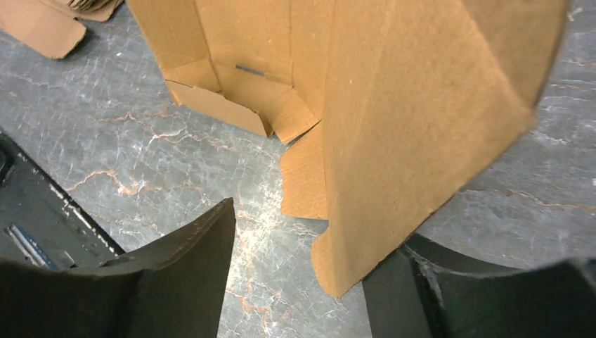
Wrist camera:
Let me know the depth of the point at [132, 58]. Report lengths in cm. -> 34 cm
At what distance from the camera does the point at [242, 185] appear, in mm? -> 276 mm
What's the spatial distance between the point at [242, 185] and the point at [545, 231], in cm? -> 23 cm
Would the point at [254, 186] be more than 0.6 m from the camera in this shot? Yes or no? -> no
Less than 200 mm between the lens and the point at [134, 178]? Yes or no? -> no
